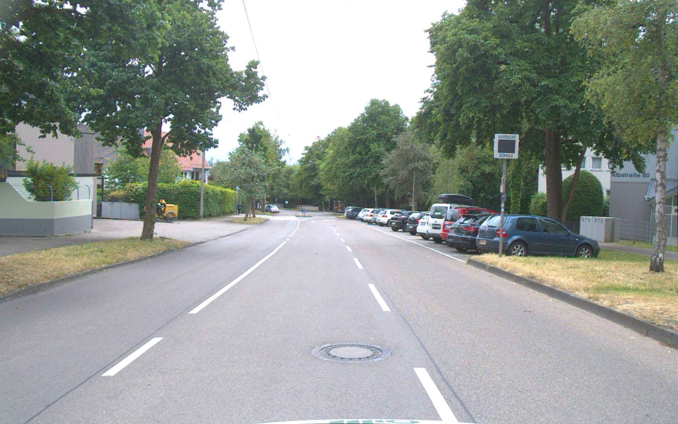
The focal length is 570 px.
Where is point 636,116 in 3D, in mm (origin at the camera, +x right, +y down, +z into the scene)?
(6775, -2045, 13243)

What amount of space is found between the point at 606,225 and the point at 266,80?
20.2 metres

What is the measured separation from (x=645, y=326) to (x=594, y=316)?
3.09 feet

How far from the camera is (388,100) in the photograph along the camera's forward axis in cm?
7286

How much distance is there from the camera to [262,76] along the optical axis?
1910cm

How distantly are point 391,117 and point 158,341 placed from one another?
226 ft

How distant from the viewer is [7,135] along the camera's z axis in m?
12.3

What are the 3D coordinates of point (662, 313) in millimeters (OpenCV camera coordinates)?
(4147, 1301, 7423)

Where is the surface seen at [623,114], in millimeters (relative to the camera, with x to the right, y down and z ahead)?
(6353, -2045, 12986)

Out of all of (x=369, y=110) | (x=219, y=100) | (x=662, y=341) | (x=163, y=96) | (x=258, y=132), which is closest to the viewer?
(x=662, y=341)

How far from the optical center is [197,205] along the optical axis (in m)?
47.0

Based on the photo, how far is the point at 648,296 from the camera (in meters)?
8.73

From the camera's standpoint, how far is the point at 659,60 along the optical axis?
12.1 meters

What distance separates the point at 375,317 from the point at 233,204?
66.1 metres

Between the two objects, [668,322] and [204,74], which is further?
[204,74]

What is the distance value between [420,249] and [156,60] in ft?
40.9

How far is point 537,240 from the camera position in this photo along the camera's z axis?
18.1 m

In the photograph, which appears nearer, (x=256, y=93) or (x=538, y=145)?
(x=256, y=93)

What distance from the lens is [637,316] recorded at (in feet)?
24.7

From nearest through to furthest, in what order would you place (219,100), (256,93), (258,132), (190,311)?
(190,311)
(256,93)
(219,100)
(258,132)

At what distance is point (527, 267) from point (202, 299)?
6950mm

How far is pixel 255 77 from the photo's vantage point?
18779 millimetres

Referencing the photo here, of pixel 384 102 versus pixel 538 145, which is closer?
pixel 538 145
